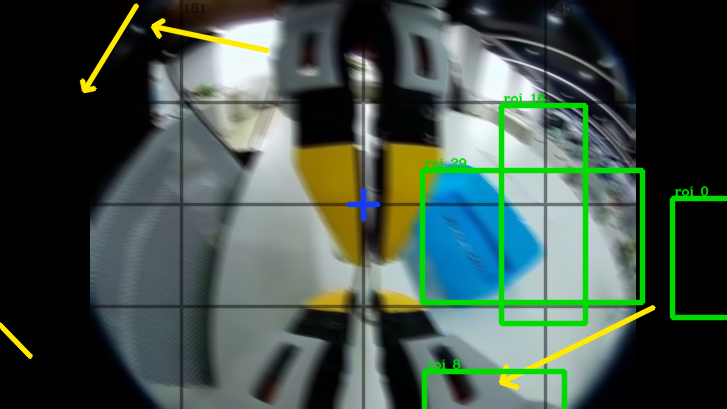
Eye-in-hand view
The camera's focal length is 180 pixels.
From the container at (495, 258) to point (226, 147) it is 43.5 cm.
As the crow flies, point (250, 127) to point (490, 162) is 331.5 cm.
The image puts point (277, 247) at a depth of 17.7 cm.
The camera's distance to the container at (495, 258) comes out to 17.7 cm.
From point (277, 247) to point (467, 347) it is 18.6 cm.
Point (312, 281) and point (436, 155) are 14.8 cm apart.
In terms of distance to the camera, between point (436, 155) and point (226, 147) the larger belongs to point (226, 147).
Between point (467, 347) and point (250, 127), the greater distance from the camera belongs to point (250, 127).
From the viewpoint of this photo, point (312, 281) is 15.4 cm away.
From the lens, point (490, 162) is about 38.5 cm away.
